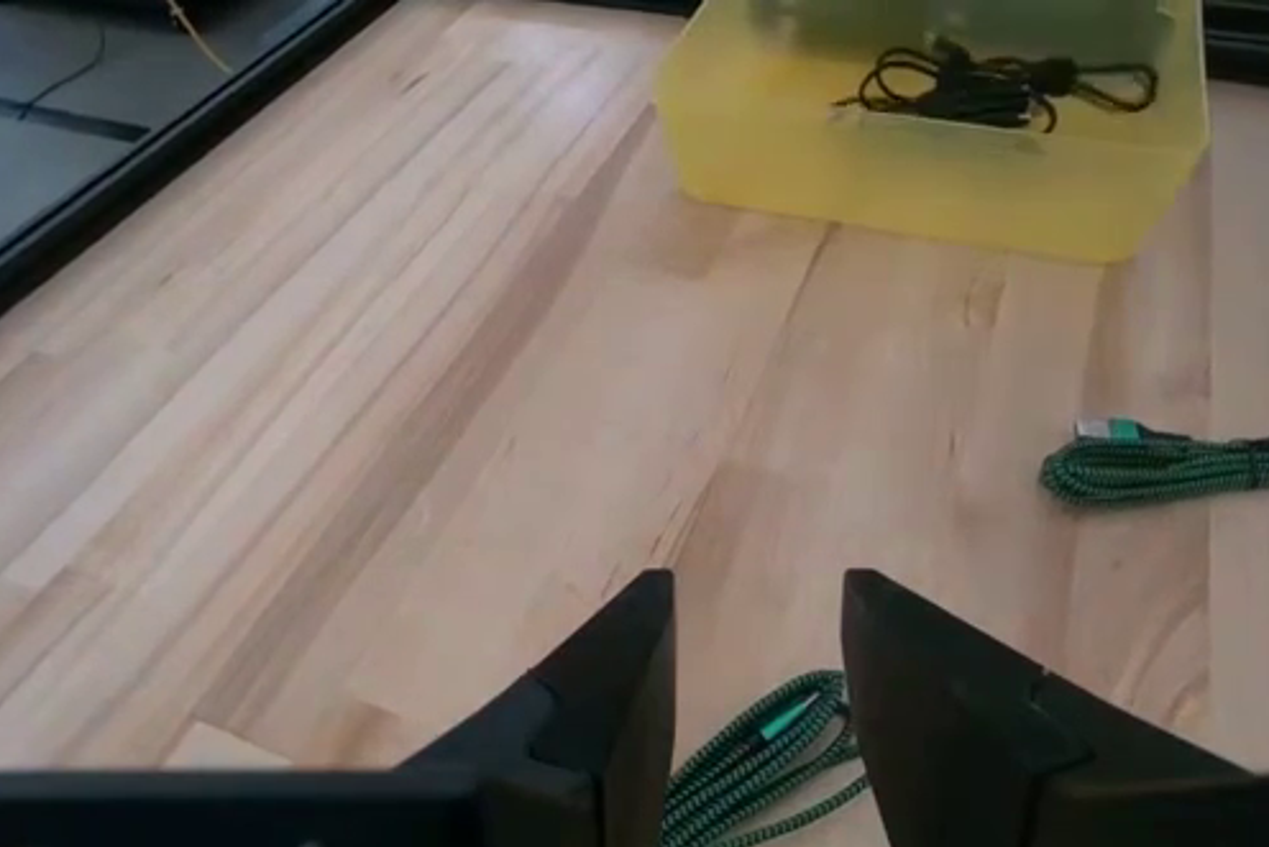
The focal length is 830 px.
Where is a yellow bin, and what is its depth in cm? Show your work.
Location: (1060, 193)
Opposite edges: (663, 131), (1206, 131)
Size in the image = 1206 - 663 = 543 px
Real size ≈ 25.4 cm
Distance = focal length · real size / size in the image = 830 · 25.4 / 543 = 38.8 cm
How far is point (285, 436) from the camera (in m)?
0.366
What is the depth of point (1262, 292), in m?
0.393
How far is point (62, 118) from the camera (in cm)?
239.4
